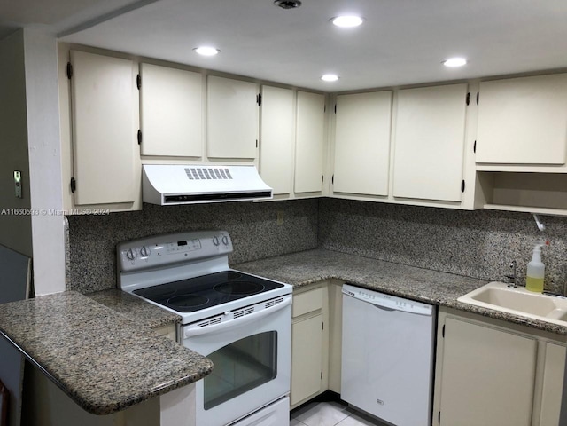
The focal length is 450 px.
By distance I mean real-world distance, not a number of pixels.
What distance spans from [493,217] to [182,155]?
6.26 feet

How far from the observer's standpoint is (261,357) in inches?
99.7

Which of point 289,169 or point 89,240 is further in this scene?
point 289,169

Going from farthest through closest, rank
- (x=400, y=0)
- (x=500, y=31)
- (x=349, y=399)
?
1. (x=349, y=399)
2. (x=500, y=31)
3. (x=400, y=0)

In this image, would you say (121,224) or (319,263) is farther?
(319,263)

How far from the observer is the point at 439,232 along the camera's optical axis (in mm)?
3049

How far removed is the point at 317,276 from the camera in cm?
287

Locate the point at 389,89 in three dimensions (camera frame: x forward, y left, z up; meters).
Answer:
(2.91, -0.68, 0.79)

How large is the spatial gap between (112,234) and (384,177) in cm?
172

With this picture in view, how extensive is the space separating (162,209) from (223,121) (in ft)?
2.09

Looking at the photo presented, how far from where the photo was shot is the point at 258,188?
2629 mm

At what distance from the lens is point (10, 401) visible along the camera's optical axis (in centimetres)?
205

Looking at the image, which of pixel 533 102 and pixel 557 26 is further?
pixel 533 102

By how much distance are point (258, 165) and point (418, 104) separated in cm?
106

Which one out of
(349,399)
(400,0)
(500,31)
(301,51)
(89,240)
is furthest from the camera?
(349,399)

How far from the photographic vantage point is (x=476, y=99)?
8.38 ft

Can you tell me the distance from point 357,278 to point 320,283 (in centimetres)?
24

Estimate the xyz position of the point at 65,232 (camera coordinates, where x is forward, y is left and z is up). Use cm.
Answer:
(208, 100, -9)

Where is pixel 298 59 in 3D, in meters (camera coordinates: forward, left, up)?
(2.20, -0.07, 0.75)

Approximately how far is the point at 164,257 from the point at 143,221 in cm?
24

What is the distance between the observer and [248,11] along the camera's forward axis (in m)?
1.52

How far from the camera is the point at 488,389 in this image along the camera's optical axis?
2.29 metres

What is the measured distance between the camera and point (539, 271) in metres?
2.50
